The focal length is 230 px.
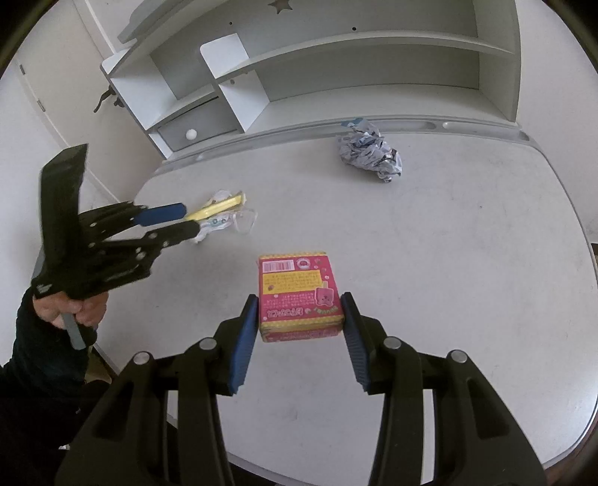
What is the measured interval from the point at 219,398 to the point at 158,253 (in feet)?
0.422

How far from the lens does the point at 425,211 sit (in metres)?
0.181

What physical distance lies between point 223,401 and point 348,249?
163 mm

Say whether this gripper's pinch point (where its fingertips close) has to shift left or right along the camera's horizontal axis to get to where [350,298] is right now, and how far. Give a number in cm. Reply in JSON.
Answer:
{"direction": "right", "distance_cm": 2.4}

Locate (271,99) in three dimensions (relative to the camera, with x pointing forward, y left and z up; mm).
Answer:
(449, 67, 335)

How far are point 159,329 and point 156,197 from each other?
0.925 feet

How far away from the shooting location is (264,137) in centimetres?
35.0

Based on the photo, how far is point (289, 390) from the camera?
5.40 inches

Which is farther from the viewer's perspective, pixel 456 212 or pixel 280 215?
pixel 280 215

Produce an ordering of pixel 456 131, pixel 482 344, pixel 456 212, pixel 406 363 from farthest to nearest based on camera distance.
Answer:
pixel 456 131 → pixel 456 212 → pixel 482 344 → pixel 406 363

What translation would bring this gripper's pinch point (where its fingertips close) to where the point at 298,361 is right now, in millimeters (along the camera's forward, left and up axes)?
(19, 3, -46)

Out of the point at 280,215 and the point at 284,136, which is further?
the point at 284,136

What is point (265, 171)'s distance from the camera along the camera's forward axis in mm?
288

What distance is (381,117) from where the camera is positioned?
282mm

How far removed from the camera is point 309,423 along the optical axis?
120 millimetres

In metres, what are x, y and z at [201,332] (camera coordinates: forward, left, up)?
(0.185, 0.091, -0.080)

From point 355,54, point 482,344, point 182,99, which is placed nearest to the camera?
point 482,344

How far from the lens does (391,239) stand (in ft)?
0.584

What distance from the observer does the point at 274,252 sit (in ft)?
0.684

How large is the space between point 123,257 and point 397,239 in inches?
8.59

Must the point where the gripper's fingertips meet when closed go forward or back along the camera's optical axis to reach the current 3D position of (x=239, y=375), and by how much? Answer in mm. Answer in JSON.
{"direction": "back", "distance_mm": 55}

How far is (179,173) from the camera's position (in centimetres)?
39.3

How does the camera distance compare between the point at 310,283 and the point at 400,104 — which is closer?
the point at 310,283

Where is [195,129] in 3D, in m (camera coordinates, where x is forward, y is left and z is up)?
(0.414, 0.227, 0.249)

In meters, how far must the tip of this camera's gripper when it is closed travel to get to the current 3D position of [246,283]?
0.085

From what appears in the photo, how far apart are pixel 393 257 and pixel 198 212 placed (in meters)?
0.198

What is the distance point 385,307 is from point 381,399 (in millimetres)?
65
